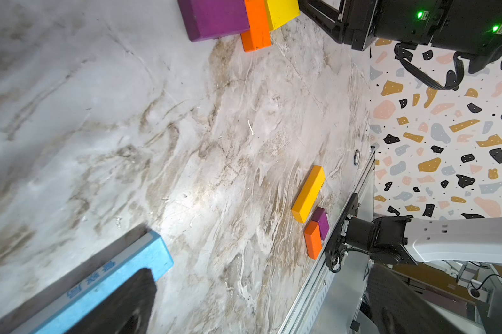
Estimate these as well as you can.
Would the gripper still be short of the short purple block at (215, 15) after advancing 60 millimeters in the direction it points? Yes
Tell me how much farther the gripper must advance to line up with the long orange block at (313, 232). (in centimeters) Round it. 21 centimeters
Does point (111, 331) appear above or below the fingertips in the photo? Below
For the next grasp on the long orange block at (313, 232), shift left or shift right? Right
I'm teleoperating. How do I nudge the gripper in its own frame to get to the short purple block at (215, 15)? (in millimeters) 36 millimeters left, then 103 millimeters up, then 135 millimeters forward
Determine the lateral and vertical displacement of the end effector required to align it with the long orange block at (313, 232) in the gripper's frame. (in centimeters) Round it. 9 centimeters right, then 19 centimeters down
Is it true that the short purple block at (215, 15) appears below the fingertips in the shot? No
